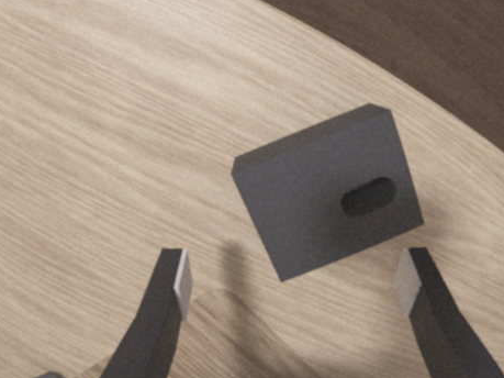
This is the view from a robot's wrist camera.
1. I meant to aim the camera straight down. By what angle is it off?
17°.
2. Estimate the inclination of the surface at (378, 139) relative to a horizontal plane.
0°.
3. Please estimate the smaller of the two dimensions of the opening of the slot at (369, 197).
12 millimetres.
